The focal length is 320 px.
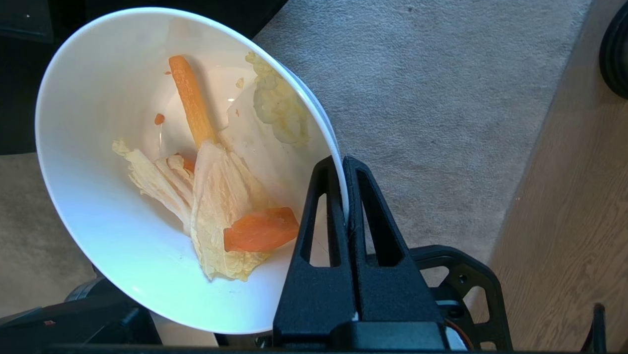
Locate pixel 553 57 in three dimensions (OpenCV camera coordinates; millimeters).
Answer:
(488, -244, 644)

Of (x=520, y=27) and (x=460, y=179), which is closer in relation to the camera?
(x=520, y=27)

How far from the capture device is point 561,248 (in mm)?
812

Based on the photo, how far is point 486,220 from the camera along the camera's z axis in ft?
2.593

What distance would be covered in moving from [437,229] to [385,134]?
28.7cm

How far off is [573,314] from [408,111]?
2.448 ft

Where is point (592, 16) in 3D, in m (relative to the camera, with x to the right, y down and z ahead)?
(0.539, -0.310, 0.612)

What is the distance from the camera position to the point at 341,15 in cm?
65.7

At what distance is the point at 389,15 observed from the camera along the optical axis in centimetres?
64.9

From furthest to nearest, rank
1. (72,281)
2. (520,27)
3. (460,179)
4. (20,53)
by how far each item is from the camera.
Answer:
(72,281) > (460,179) > (520,27) > (20,53)

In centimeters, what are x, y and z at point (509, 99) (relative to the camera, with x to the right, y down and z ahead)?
(42.0, -16.7, 68.2)

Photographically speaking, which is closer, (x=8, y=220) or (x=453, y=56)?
(x=453, y=56)

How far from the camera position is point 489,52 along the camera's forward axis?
653 mm

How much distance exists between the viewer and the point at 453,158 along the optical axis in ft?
2.431

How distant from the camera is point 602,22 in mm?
614

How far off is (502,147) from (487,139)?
42 millimetres

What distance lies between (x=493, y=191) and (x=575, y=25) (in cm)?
37.0

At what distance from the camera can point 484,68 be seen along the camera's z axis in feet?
2.181

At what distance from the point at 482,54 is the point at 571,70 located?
0.605 feet

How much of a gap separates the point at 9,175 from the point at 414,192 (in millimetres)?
1048

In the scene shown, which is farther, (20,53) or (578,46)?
(578,46)

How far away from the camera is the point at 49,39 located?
27.7 centimetres

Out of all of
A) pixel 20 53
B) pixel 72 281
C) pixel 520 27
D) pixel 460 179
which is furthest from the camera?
pixel 72 281
